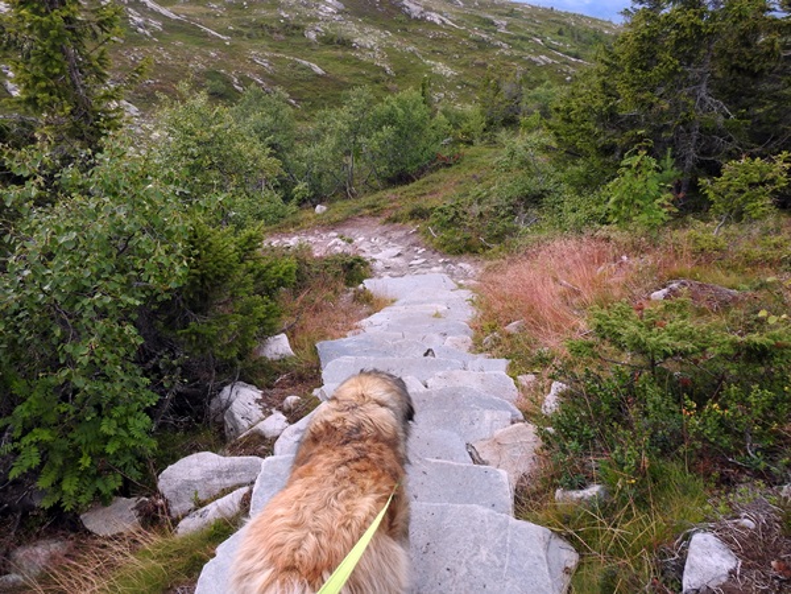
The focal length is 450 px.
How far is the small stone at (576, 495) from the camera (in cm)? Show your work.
Opposite edges: (554, 495), (606, 493)
Physical span ≈ 31.2 cm
Span in pixels = √((606 - 554)² + (495 - 493)²) = 52 px
Depth = focal length · physical span / span in pixels = 450 · 31.2 / 52 = 270.0 cm
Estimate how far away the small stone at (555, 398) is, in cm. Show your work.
Opposite edges: (560, 381), (545, 415)
Physical span ≈ 31.6 cm
Span in pixels = √((560 - 545)² + (415 - 381)²) = 37 px
Depth = focal length · physical span / span in pixels = 450 · 31.6 / 37 = 384.3 cm
